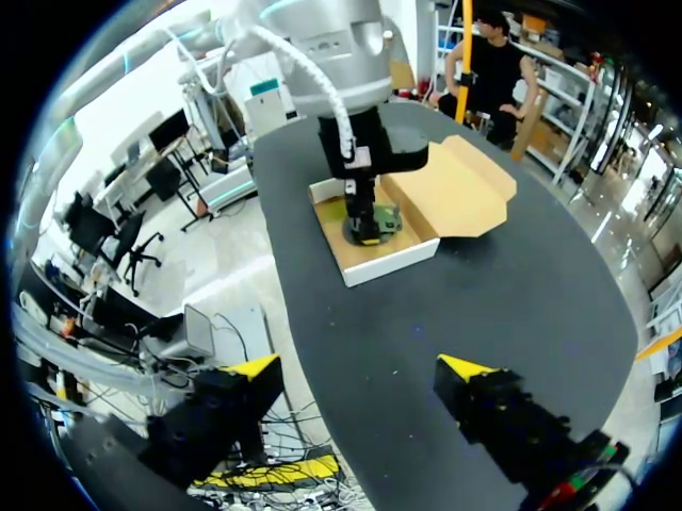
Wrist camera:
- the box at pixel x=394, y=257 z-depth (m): 0.289
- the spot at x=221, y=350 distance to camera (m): 0.919
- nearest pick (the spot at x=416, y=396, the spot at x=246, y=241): spot at x=416, y=396
